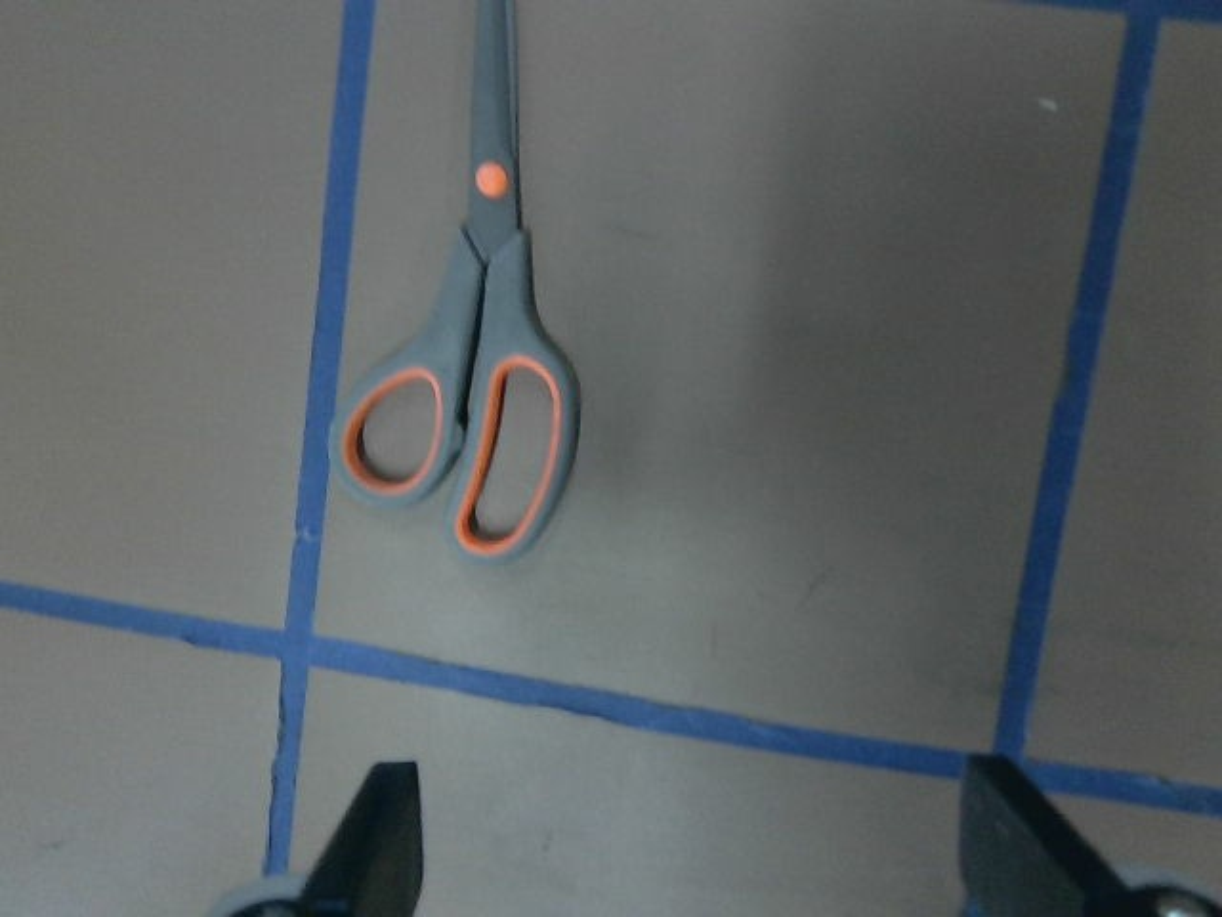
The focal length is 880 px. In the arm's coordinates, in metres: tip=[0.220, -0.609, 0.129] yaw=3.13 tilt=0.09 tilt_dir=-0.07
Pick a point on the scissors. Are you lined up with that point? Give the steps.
Scissors: pixel (485, 335)
Going straight down, the gripper lands at: (691, 598)
Offset right in the image ~ -0.066 m
Offset up in the image ~ 0.086 m
Image right, in the arm's axes = (cos(yaw), sin(yaw)) = (cos(3.13), sin(3.13)) = (-1.000, 0.012)
Image up, in the arm's axes = (-sin(yaw), cos(yaw)) = (-0.012, -1.000)
Move = offset right * image right + offset up * image up = -0.066 * (-1.000, 0.012) + 0.086 * (-0.012, -1.000) = (0.065, -0.087) m
Target = tip + move = (0.220, -0.609) + (0.065, -0.087) = (0.285, -0.696) m
Length of the move = sqrt(0.065**2 + (-0.087)**2) = 0.109 m
Lined up (within 0.02 m)? 0.109 >= 0.02, so no
